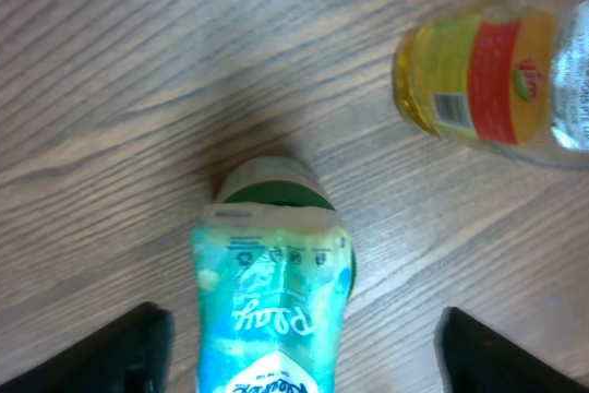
Which lateral direction should the end effector move to get clear of the small white label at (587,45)? Answer in JSON.

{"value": "left"}

With respect to the picture, does the small white label head down or up to reach the teal pack? Answer in JSON.

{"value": "down"}

The small white label is the target. Which way does the teal pack have to move in the image to reach it, right or left? Answer in JSON.

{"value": "right"}

